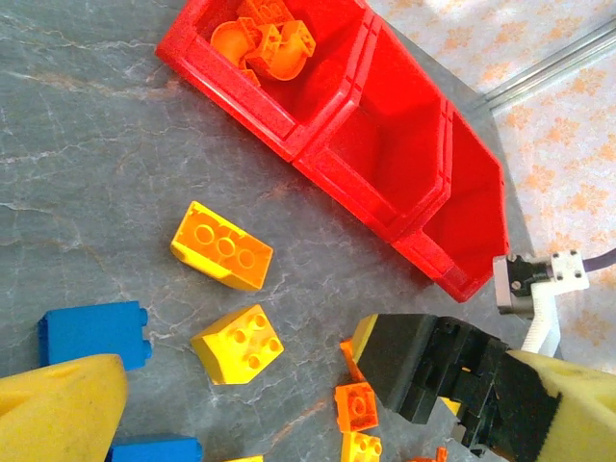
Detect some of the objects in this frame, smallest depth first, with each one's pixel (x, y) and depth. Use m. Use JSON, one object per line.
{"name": "blue toy brick", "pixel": [64, 335], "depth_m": 0.162}
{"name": "yellow toy brick", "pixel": [237, 347], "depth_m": 0.204}
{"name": "yellow toy brick", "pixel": [204, 241], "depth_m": 0.234}
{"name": "orange curved toy piece", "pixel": [233, 39], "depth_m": 0.315}
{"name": "orange curved toy piece", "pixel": [281, 56], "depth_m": 0.334}
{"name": "orange toy brick", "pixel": [297, 44], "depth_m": 0.345}
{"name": "red plastic bin", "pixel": [362, 119], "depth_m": 0.430}

